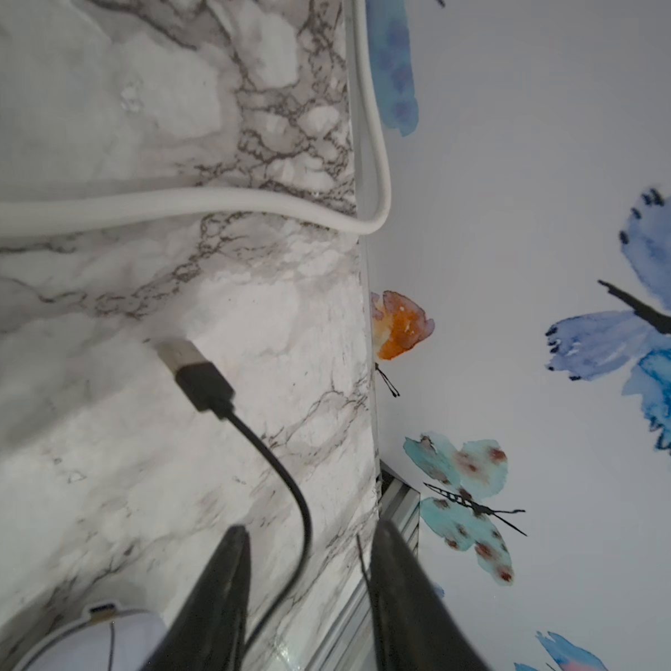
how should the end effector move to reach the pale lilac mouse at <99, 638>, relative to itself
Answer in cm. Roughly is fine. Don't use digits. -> Left: seven centimetres, then down: five centimetres, then forward: one centimetre
